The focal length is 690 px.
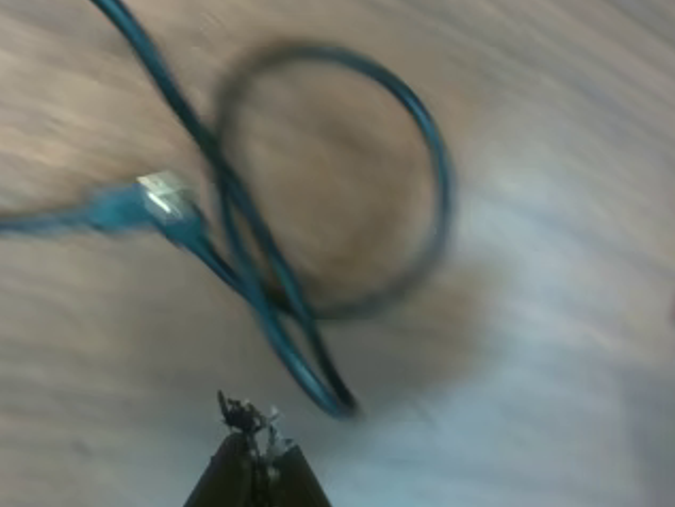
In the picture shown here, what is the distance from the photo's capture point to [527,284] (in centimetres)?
34.2

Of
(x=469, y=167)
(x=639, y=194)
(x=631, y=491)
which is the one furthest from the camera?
(x=631, y=491)

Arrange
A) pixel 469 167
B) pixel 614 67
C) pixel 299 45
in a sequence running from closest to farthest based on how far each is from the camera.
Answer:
pixel 299 45
pixel 469 167
pixel 614 67

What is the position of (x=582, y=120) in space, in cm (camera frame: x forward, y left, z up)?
(33.0, -11.3, 6.2)

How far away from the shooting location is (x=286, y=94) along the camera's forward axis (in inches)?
10.04

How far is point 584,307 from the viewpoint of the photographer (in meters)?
0.366

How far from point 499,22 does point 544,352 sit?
16.5 centimetres

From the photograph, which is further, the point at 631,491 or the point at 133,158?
the point at 631,491

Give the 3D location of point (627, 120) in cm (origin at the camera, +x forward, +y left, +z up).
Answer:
(34.4, -13.8, 6.4)

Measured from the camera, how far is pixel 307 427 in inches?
11.90

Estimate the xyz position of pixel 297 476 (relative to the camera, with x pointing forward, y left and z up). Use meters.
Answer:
(0.081, 0.005, -0.026)

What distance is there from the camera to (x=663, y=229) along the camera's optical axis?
0.379 metres

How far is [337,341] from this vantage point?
0.976ft

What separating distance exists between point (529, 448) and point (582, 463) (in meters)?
0.046

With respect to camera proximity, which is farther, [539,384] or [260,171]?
[539,384]

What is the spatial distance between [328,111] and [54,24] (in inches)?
4.12

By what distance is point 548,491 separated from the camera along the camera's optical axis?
1.290 ft

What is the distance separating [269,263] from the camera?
10.64 inches

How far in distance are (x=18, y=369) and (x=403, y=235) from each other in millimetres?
161

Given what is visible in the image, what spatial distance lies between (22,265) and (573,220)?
0.251 m

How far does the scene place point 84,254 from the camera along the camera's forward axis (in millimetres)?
234

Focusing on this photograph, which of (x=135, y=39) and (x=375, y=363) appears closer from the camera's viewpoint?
(x=135, y=39)

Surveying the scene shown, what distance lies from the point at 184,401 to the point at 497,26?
0.200 metres
